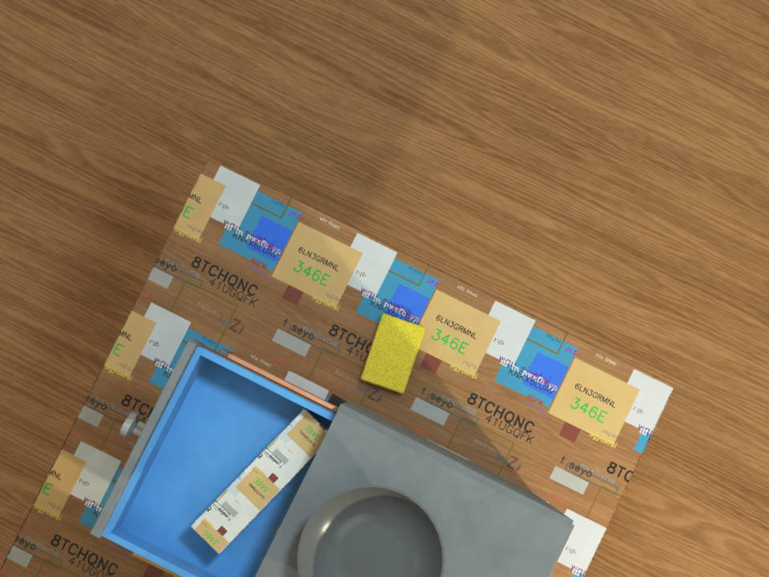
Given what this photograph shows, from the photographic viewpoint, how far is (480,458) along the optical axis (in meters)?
2.213

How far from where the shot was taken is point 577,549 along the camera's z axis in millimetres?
2204

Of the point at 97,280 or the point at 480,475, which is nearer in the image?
the point at 480,475

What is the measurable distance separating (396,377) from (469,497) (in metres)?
0.483

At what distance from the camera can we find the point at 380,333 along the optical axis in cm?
220.1

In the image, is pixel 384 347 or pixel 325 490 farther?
pixel 384 347

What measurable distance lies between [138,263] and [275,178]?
324 millimetres

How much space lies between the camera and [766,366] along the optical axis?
114.83 inches

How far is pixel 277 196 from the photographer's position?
2241mm

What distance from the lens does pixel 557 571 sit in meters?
2.201

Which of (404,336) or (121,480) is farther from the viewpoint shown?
(404,336)

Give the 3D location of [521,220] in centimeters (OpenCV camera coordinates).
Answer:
(27.7, -13.7, 293.7)

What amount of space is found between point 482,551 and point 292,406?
0.303 metres

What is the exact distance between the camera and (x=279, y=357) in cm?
222.4

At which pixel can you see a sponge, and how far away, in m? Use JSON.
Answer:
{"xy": [392, 353], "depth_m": 2.199}

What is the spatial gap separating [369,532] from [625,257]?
135.3 cm

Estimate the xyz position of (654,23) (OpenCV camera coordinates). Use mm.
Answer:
(551, -541, 2966)

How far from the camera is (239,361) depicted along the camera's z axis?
214.7 centimetres
